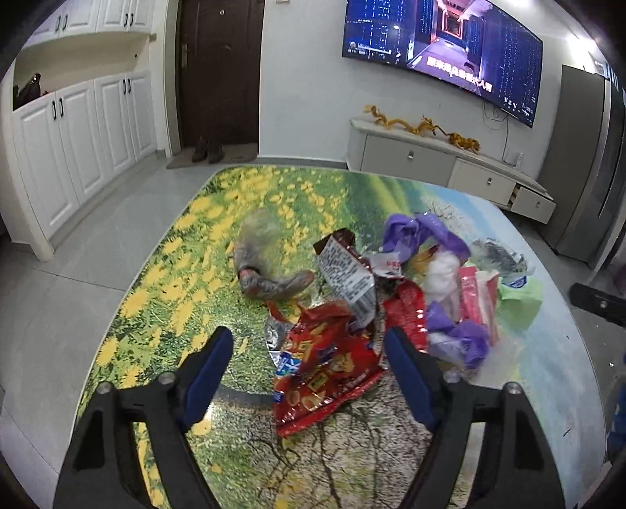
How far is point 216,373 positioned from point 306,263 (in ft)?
0.52

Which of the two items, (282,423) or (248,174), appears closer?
(282,423)

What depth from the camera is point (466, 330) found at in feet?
0.47

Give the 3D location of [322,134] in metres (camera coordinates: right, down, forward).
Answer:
(0.083, -0.841, 1.400)

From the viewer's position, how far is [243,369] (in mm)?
152

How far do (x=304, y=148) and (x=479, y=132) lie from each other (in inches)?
51.42

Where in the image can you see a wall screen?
(442,51)

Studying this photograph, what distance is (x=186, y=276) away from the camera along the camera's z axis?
0.690 feet

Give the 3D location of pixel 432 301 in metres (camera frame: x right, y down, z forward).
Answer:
(0.107, 0.033, 0.189)

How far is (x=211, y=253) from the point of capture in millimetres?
236

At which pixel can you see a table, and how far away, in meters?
(164, 274), 0.209 meters

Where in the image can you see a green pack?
(520,301)

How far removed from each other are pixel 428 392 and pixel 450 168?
1.53 metres

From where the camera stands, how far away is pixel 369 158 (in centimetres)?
121.5

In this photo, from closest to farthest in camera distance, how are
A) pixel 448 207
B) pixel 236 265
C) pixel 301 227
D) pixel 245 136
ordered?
pixel 236 265
pixel 301 227
pixel 448 207
pixel 245 136

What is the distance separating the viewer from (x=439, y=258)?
0.19 m

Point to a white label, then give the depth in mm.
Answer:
(344,269), 188 mm

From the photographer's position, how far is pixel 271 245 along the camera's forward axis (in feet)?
0.71

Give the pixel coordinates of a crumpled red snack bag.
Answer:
(324, 371)

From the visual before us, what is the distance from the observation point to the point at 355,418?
0.426 ft

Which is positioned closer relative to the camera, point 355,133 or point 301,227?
point 301,227

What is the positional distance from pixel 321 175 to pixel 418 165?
3.647 ft

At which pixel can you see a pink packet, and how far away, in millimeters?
(477, 297), 175 millimeters
